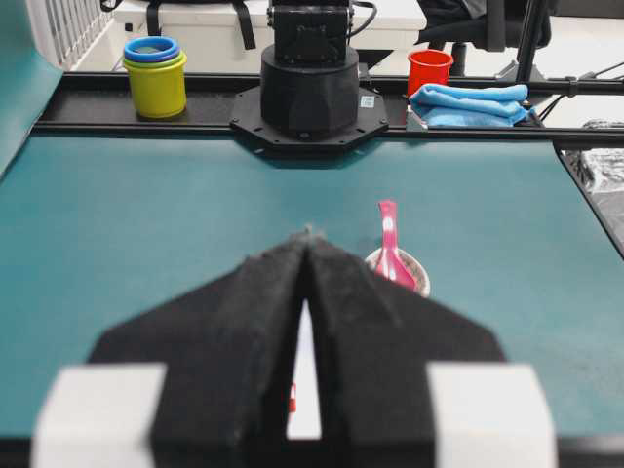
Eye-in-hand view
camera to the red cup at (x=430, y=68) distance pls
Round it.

~66cm

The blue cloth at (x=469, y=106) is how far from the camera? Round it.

~64cm

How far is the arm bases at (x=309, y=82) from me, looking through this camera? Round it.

~56cm

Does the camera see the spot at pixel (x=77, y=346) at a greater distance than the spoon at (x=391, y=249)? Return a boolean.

false

